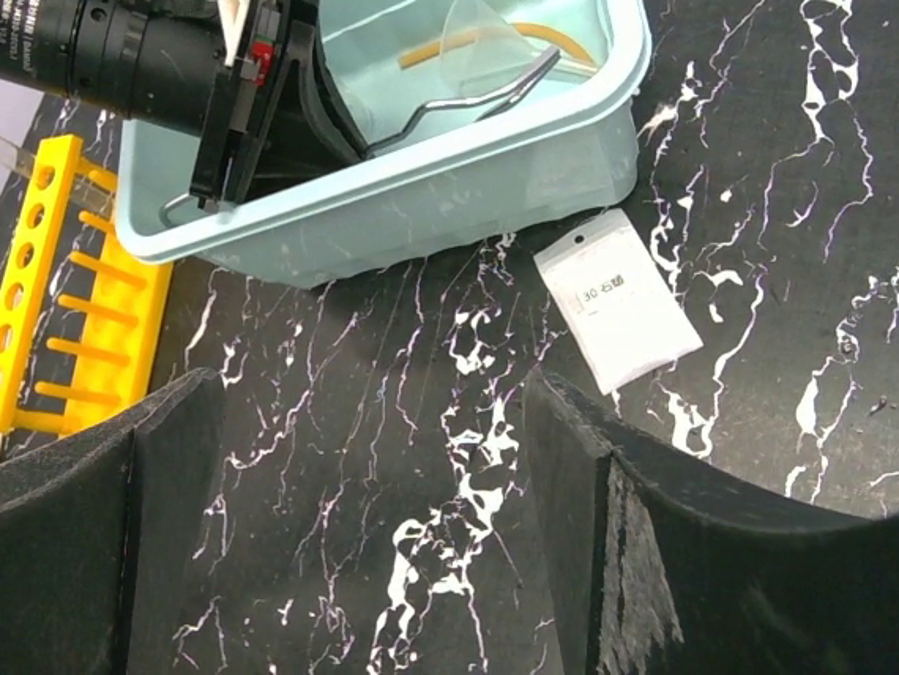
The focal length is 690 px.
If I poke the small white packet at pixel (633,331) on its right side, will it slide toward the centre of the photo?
Yes.

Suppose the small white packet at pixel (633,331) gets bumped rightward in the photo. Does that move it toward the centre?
No.

